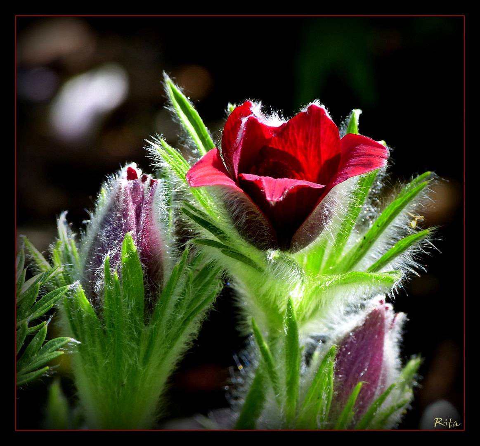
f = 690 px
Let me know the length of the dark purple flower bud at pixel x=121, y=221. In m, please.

roughly 0.030 metres

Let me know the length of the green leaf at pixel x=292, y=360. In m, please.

roughly 0.026 metres

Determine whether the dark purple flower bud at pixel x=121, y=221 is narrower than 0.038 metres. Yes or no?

yes

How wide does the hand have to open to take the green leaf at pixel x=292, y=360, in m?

roughly 0.003 metres

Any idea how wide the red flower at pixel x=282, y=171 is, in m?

roughly 0.039 metres

